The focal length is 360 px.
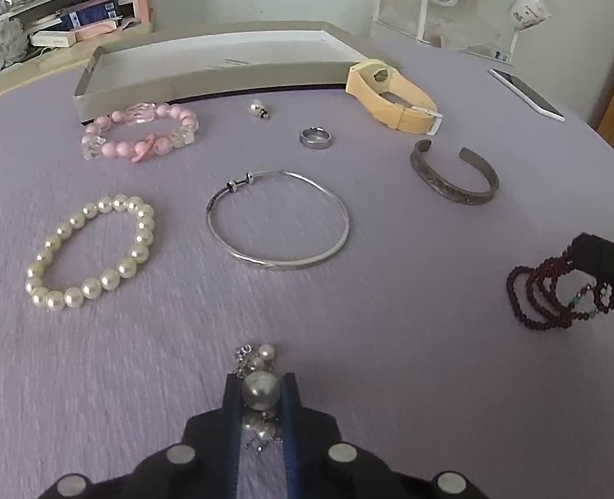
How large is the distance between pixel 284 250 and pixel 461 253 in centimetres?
9.8

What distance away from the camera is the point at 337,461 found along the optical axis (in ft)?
0.229

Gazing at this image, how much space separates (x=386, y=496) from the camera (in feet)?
0.192

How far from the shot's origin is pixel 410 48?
48.5 cm

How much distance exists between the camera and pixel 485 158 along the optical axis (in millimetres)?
266

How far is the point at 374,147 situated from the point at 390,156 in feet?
0.045

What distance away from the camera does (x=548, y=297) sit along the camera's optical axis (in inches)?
6.78

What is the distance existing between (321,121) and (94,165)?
16.5 cm

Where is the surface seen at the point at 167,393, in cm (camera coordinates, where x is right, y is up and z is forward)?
(-5.1, -5.2, 11.7)

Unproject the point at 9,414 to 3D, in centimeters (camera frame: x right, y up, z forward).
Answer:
(-12.0, -6.4, 9.6)

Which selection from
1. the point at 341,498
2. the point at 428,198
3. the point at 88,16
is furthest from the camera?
the point at 88,16

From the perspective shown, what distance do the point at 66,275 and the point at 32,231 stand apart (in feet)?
0.164

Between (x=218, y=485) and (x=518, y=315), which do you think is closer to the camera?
(x=218, y=485)

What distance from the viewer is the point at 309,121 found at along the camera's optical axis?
0.851 feet

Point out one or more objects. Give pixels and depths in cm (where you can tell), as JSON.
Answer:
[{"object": "pearl bracelet", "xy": [91, 254]}, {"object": "open box", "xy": [205, 73], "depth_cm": 25.6}, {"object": "pearl brooch", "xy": [260, 389], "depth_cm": 11.4}]

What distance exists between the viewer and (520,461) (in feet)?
0.369

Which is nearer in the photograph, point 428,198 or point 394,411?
point 394,411

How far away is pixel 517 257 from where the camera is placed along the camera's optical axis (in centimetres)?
19.2
